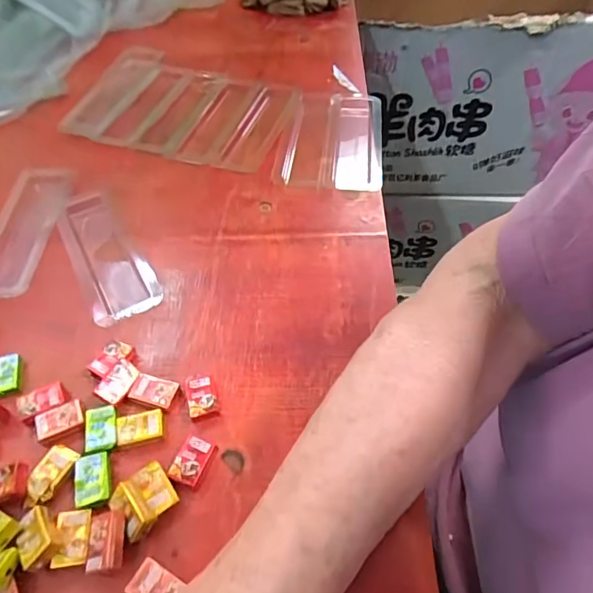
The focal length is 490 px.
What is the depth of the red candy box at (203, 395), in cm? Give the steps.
Edge pixels: (197, 376), (205, 416)
Actual span ~ 2.4 cm
Span in pixels = sqrt((205 - 197)**2 + (416 - 376)**2) = 41 px
Depth = focal length * actual span / span in pixels = 490 * 2.4 / 41 = 28.7 cm
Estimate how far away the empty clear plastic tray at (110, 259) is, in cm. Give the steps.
Edge pixels: (85, 194), (133, 316)
Actual span ~ 9.5 cm
Span in pixels = sqrt((133 - 85)**2 + (316 - 194)**2) = 131 px
Depth = focal length * actual span / span in pixels = 490 * 9.5 / 131 = 35.5 cm
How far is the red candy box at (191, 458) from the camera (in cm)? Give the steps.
Edge pixels: (201, 438), (179, 483)
Actual span ~ 2.7 cm
Span in pixels = sqrt((201 - 179)**2 + (483 - 438)**2) = 50 px
Depth = focal length * actual span / span in pixels = 490 * 2.7 / 50 = 26.5 cm
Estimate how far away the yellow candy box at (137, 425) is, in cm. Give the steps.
Edge pixels: (116, 433), (163, 422)
Actual span ~ 2.7 cm
Span in pixels = sqrt((163 - 116)**2 + (433 - 422)**2) = 48 px
Depth = focal length * actual span / span in pixels = 490 * 2.7 / 48 = 27.6 cm
